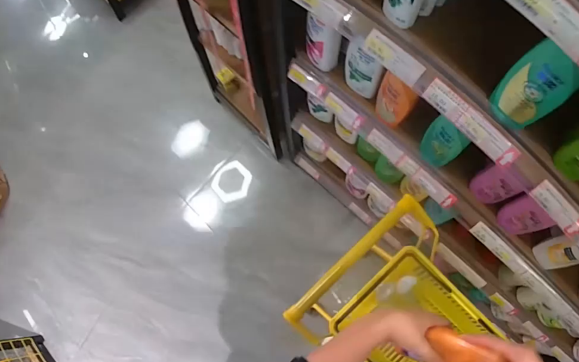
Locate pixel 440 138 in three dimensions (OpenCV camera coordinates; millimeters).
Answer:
(252, -77, 584)

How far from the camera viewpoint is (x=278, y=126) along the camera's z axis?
1.267 metres

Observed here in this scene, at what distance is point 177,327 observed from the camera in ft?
4.061

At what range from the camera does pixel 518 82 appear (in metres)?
0.350

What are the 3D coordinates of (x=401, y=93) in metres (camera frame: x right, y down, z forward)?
(0.180, -0.152, 0.590)

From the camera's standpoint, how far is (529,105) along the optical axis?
0.362m

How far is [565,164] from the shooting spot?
14.86 inches

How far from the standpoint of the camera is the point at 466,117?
1.452ft

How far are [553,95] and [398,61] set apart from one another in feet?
0.710

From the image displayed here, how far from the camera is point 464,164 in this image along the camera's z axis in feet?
2.015

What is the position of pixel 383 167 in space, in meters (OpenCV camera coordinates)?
(0.236, -0.035, 0.912)

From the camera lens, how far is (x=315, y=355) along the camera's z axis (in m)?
0.376

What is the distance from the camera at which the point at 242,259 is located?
1.333 m
